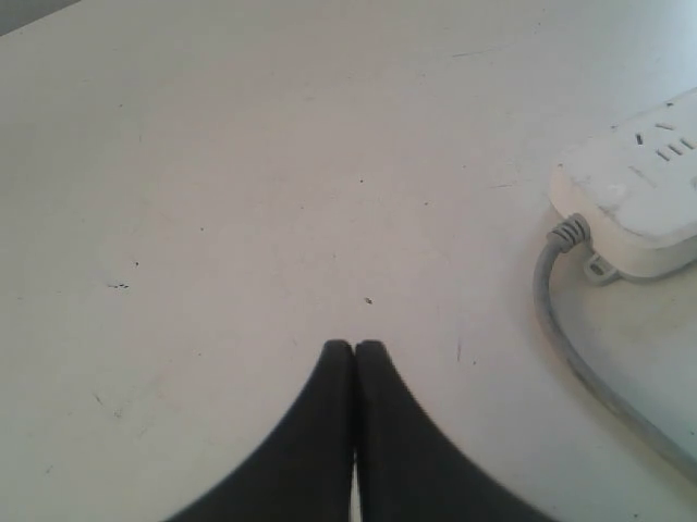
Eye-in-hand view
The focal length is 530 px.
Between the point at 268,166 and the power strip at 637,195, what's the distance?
20.3cm
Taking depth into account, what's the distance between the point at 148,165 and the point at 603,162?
27.9cm
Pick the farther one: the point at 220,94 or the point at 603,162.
the point at 220,94
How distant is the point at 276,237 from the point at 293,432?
21.4cm
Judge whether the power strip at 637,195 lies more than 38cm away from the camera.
no
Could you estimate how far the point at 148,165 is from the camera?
36.5cm
